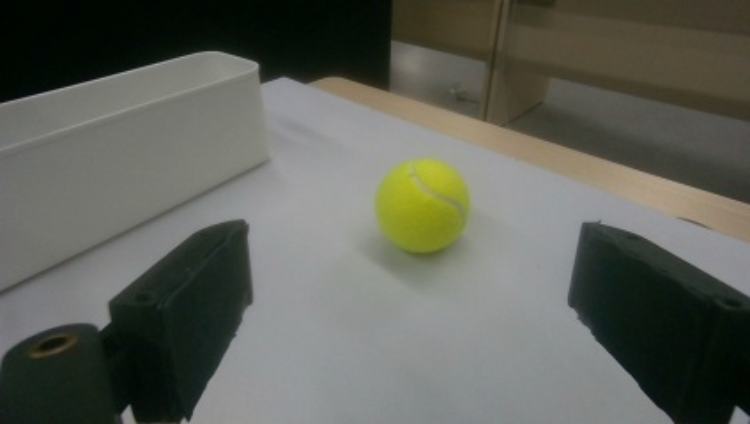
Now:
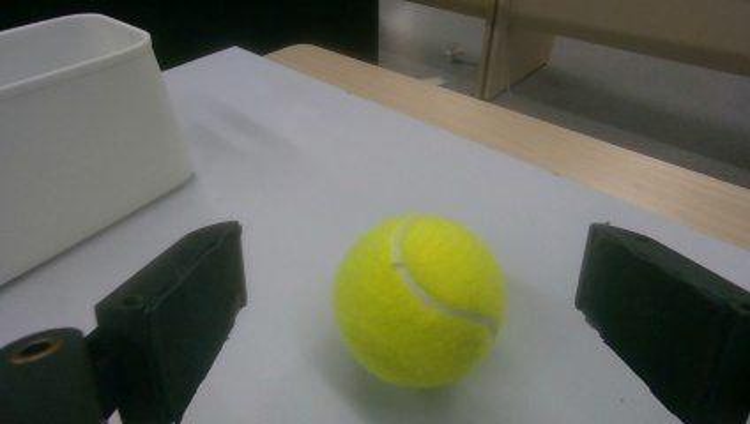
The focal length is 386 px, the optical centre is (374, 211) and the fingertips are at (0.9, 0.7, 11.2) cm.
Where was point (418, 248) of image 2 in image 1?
[423, 168]
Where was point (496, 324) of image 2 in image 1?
[463, 210]
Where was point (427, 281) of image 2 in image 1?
[426, 181]
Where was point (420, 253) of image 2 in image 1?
[423, 169]
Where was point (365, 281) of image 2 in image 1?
[394, 185]
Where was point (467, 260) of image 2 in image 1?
[448, 175]
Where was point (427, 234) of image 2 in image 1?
[427, 163]
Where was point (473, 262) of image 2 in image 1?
[451, 177]
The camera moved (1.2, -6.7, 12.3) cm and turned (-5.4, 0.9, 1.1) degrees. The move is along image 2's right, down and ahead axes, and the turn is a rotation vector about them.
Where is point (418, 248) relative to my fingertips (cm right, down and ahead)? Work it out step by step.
In image 1: (423, 168)
Lens distortion: small
Without the rotation = (423, 168) rotated by (5.4, -0.9, -1.1) degrees = (416, 130)
Parallax in y = 130 - 248 = -118 px
Pixels from centre = 130 - 211 = -81 px
Depth = (focal length * move down - pixels from centre * move ahead) / parallax = (386 * (-6.7) - (-81) * 12.3) / (-118) = (-2586.2 - (-996.3)) / (-118) = -1589.9 / (-118) = 13.5 cm
Right of the camera = (x - centre x) * depth / focal length = (418 - 374) * 13.5 / 386 = 1.5 cm
Down from the camera = (y - centre y) * depth / focal length = (248 - 211) * 13.5 / 386 = 1.3 cm
From the fingertips = (right, down, depth) - fingertips = (1.5, 1.3, 13.5) - (0.9, 0.7, 11.2) = (0.6, 0.6, 2.3) cm
If I closed now, would that point be between the fingertips? no
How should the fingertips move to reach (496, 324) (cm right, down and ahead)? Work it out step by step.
In image 1: (463, 210)
Lens distortion: small
Without the rotation = (463, 210) rotated by (5.4, -0.9, -1.1) degrees = (457, 172)
Parallax in y = 172 - 324 = -152 px
Pixels from centre = 172 - 211 = -39 px
Depth = (focal length * move down - pixels from centre * move ahead) / parallax = (386 * (-6.7) - (-39) * 12.3) / (-152) = (-2586.2 - (-479.7)) / (-152) = -2106.5 / (-152) = 13.9 cm
Right of the camera = (x - centre x) * depth / focal length = (496 - 374) * 13.9 / 386 = 4.4 cm
Down from the camera = (y - centre y) * depth / focal length = (324 - 211) * 13.9 / 386 = 4.1 cm
From the fingertips = (right, down, depth) - fingertips = (4.4, 4.1, 13.9) - (0.9, 0.7, 11.2) = (3.5, 3.4, 2.7) cm
If I closed now, would that point be between the fingertips? no
